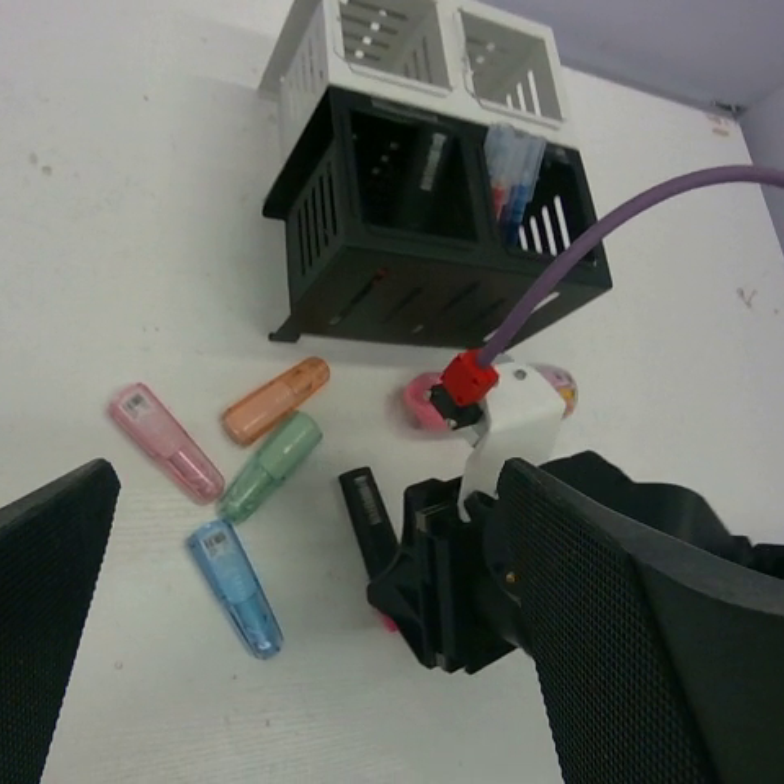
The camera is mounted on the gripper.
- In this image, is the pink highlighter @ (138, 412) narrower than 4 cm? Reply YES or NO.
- YES.
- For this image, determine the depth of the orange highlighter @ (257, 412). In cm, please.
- 40.5 cm.
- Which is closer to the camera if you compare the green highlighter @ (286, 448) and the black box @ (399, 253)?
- The black box.
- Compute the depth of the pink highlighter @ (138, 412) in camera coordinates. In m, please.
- 0.377 m.
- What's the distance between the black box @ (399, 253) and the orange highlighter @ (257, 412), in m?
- 0.136 m.
